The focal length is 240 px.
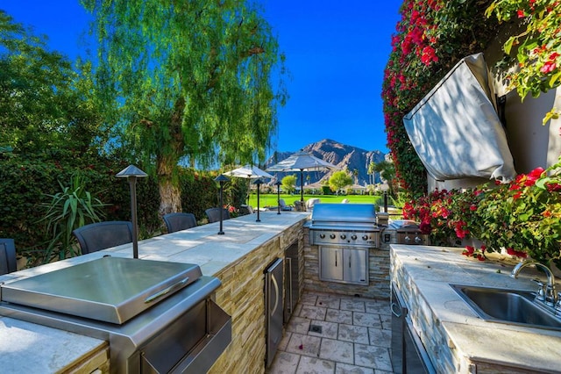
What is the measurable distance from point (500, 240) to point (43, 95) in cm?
914

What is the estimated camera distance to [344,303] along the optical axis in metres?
4.12

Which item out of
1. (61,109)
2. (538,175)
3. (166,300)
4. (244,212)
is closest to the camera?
(166,300)

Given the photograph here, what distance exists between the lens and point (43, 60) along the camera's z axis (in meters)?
6.32

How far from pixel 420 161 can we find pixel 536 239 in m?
2.82

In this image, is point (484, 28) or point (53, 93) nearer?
point (484, 28)

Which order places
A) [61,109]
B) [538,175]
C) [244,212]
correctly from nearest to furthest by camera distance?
[538,175] < [61,109] < [244,212]

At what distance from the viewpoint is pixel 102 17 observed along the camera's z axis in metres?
4.33

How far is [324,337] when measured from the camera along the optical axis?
3.18 m

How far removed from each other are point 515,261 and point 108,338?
10.4 ft

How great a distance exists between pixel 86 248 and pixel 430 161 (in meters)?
3.93

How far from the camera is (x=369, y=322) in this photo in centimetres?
351

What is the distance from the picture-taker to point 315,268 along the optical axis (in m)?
4.52

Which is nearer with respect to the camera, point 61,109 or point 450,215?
point 450,215

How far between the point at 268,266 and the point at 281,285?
54 cm

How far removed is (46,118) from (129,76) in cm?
337

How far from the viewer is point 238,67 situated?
520 cm

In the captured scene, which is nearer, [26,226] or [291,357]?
[291,357]

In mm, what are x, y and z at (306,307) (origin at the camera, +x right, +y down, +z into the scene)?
(429, 2001, 3973)

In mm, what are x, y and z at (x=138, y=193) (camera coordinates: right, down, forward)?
(-3406, 157, 5723)

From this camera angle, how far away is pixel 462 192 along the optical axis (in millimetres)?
2574

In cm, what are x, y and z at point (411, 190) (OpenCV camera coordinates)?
(242, 6, 441)

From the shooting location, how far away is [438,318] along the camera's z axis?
1318mm
